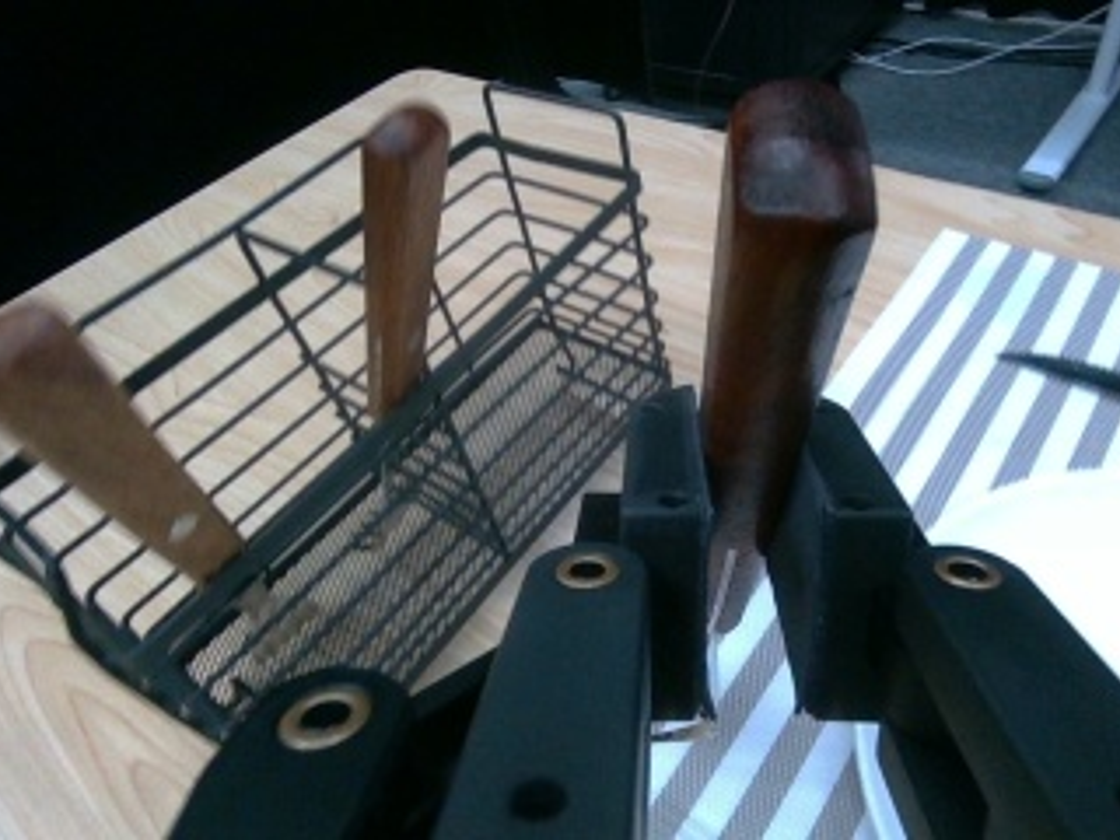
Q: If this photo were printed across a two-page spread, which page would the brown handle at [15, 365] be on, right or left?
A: left
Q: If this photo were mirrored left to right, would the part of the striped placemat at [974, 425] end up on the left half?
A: yes
